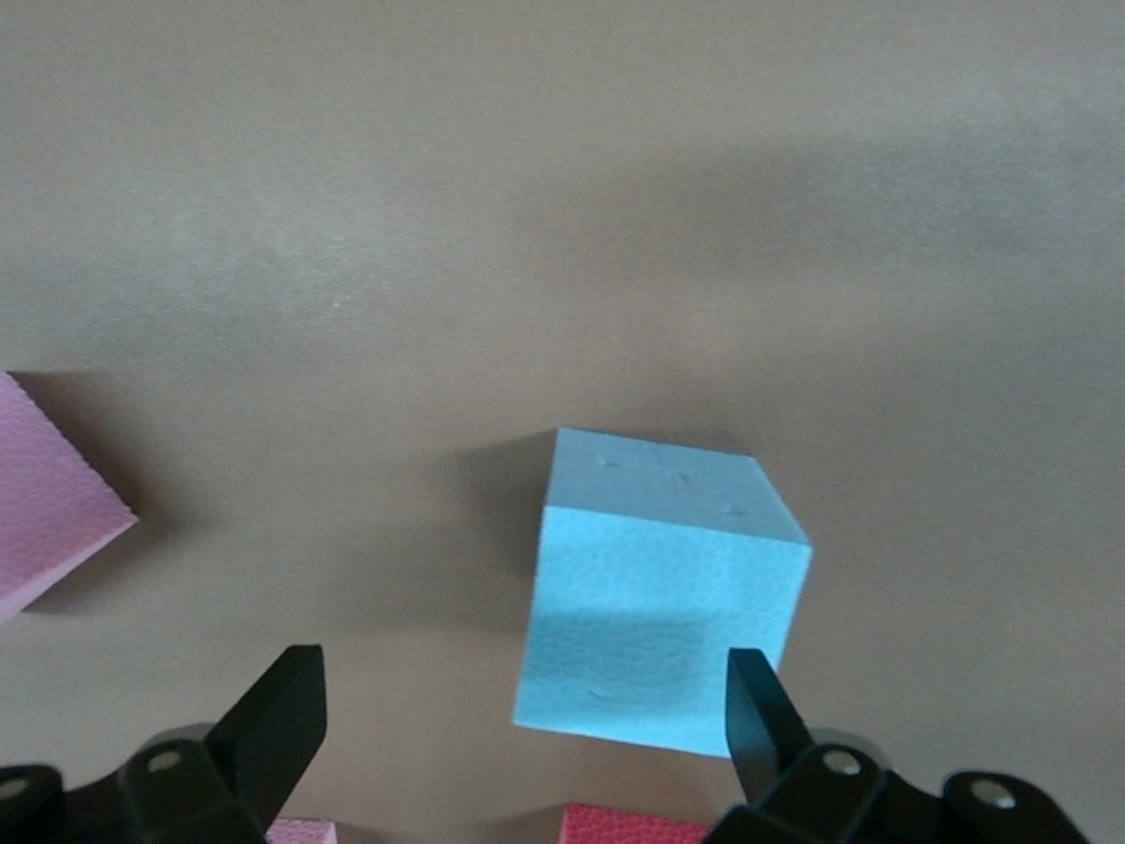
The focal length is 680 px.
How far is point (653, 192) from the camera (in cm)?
18.8
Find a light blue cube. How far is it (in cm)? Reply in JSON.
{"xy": [660, 596], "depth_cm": 15.3}
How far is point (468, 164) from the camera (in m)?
0.19
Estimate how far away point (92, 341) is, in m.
0.21
